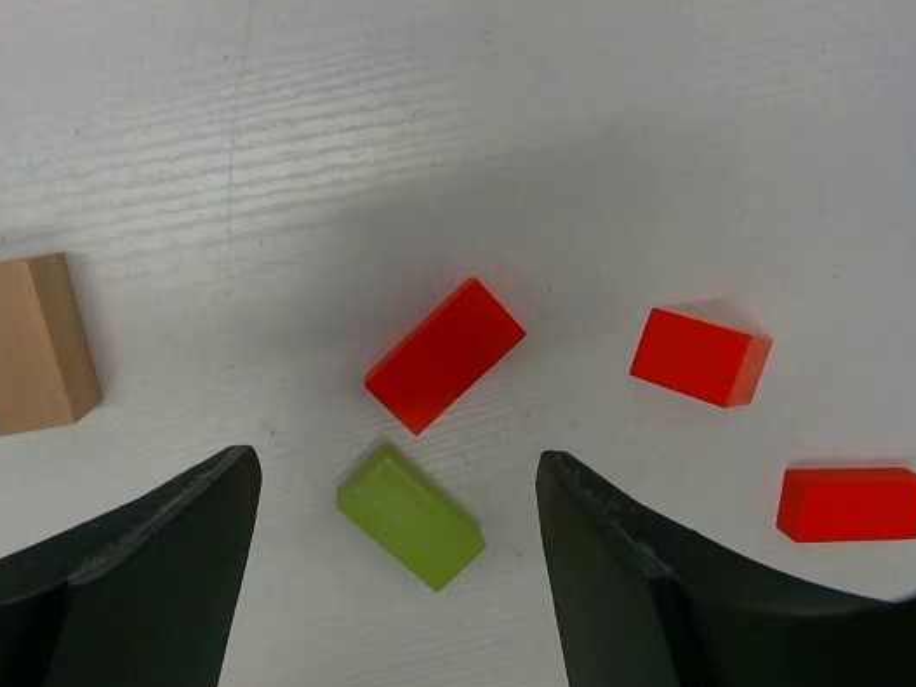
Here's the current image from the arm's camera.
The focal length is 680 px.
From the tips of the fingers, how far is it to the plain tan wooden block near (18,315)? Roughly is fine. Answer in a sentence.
I estimate 12cm.
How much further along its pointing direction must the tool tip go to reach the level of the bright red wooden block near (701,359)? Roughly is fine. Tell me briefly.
The bright red wooden block near (701,359): 7cm.
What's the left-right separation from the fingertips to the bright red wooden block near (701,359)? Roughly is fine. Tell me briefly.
10cm to the right or so.
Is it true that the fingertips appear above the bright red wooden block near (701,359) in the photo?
No.
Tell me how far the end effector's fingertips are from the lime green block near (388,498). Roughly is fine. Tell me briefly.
Approximately 8cm.
